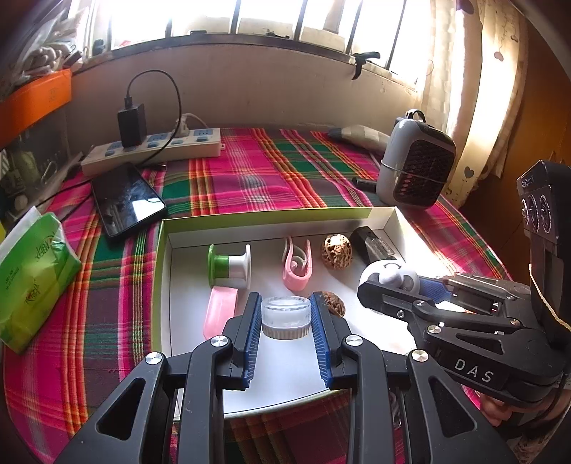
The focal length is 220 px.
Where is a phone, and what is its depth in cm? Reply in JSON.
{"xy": [127, 203], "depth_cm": 20.3}
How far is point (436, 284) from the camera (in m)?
0.132
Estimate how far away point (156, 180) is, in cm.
25.5
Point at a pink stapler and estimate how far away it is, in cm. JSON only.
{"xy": [298, 268], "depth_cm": 17.7}
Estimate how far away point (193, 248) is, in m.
0.187
